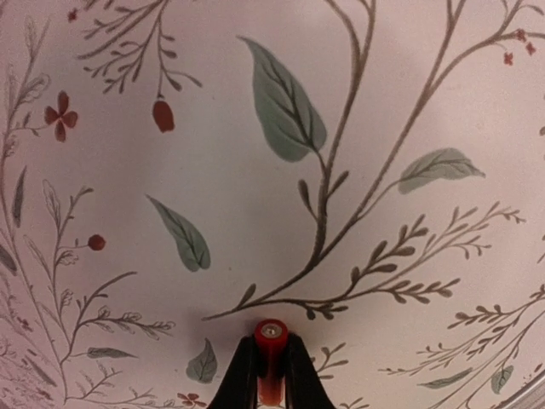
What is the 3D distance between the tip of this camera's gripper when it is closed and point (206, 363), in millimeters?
30

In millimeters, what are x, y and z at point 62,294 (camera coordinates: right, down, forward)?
(-88, 40, 97)

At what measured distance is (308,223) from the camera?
0.248ft

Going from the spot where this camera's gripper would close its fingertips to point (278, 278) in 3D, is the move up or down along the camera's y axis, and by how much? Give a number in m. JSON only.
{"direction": "up", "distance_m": 0.030}

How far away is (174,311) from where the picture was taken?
0.09m

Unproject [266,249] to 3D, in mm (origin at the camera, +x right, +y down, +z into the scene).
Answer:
(-1, 14, 79)

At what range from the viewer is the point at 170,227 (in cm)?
7.9

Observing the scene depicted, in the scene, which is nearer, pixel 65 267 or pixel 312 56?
pixel 312 56

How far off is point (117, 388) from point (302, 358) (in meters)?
0.12

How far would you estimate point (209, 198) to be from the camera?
0.07 m

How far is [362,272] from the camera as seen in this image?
80 millimetres

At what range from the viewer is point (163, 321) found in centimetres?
9.4

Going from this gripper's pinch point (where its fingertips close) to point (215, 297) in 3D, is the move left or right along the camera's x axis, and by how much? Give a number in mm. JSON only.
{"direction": "left", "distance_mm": 18}

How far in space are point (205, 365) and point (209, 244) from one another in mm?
59

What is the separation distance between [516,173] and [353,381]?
9.8 cm

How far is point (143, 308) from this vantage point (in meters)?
0.09

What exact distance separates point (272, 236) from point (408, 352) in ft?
0.24

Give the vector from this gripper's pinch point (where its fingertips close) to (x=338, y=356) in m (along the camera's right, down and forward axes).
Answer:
(0.025, 0.005, 0.002)

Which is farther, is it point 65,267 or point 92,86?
point 65,267

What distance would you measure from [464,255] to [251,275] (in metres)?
0.07

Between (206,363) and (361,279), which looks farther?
(206,363)

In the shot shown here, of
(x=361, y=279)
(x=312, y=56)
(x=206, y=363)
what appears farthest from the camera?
(x=206, y=363)

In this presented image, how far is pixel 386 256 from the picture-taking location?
78mm

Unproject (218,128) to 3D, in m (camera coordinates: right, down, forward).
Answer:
(-0.013, -0.017, 0.068)

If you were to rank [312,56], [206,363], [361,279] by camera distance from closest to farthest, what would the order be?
[312,56] < [361,279] < [206,363]

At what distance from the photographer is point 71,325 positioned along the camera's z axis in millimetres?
104
